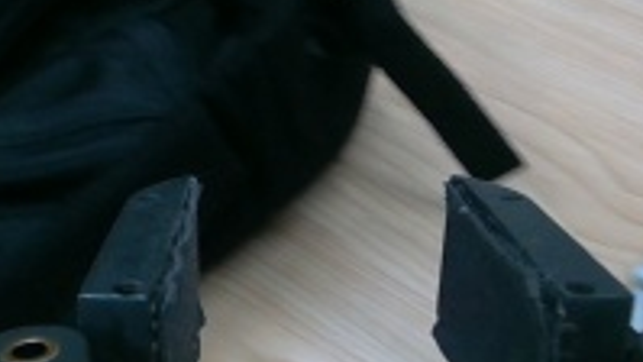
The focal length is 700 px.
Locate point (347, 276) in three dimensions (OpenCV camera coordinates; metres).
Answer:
(0.007, 0.028, 0.209)

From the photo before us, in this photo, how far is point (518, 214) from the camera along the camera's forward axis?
0.297 ft

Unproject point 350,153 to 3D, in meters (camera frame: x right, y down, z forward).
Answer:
(0.009, -0.009, 0.244)

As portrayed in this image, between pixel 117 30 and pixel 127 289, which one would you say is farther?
pixel 117 30

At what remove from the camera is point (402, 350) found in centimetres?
19.2

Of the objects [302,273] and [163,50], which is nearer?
[302,273]

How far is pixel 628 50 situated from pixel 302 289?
157 millimetres

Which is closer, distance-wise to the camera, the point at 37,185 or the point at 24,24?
the point at 37,185

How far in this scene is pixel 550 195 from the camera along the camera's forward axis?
0.740 feet

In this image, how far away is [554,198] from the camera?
0.738ft

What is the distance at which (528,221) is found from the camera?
0.290ft

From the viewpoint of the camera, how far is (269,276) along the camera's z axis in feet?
0.691

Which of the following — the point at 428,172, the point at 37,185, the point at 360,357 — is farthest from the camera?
the point at 428,172

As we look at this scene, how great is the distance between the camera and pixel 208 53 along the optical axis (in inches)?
9.38

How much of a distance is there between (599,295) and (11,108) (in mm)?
205

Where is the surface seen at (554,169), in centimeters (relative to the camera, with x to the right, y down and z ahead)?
(7.4, -0.4, 23.2)

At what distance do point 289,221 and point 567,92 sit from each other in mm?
112

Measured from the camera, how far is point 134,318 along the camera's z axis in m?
0.070

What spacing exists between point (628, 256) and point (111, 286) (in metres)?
0.175

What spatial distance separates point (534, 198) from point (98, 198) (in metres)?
0.132

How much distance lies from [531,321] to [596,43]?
0.225m

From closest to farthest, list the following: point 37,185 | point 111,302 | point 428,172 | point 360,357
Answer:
point 111,302, point 360,357, point 37,185, point 428,172

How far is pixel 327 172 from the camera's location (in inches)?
9.36
